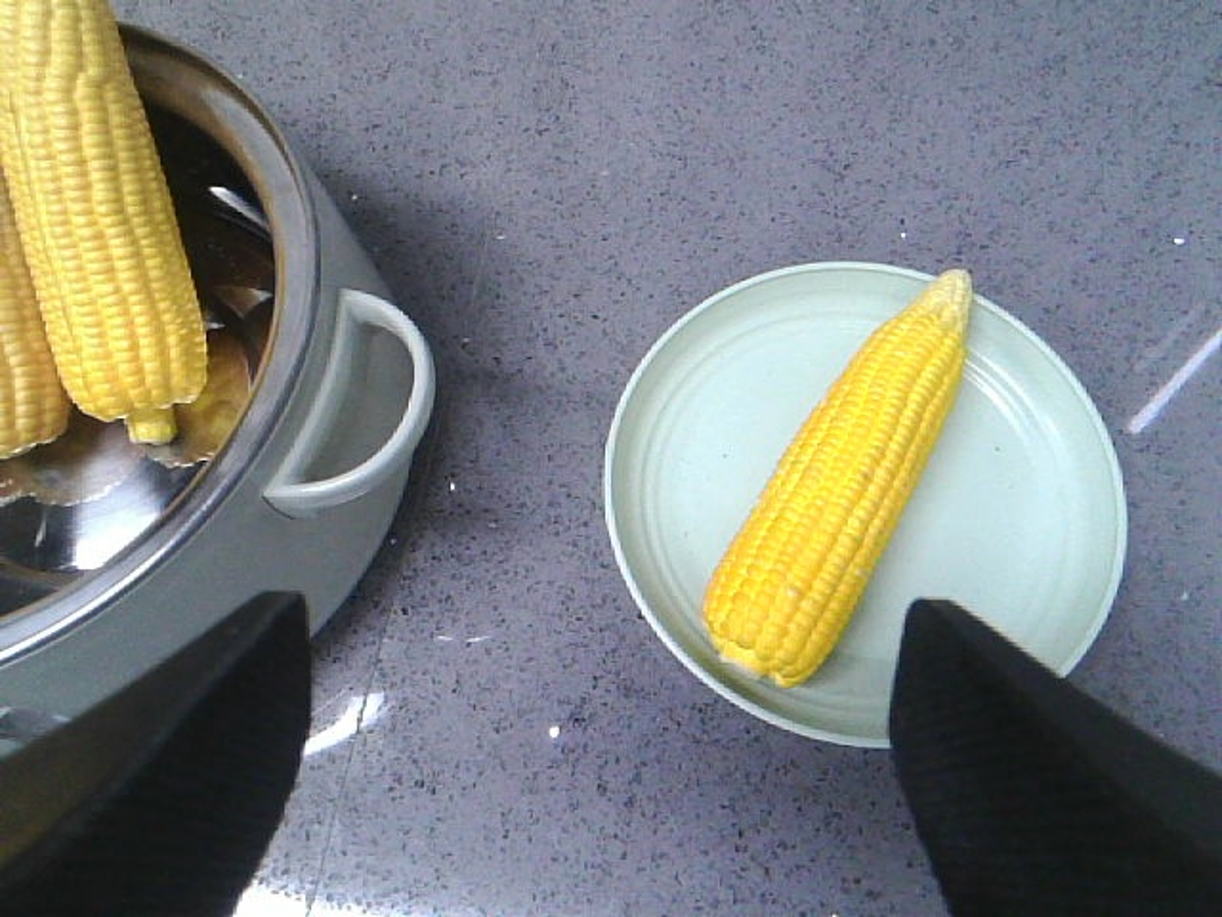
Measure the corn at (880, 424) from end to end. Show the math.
Real size: about 18.3 cm
Edges: (742, 664), (967, 275)
Size in the image = sqrt((967 - 742)^2 + (664 - 275)^2) = 449 px
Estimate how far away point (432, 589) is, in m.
0.397
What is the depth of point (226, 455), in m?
0.277
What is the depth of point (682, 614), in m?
0.368
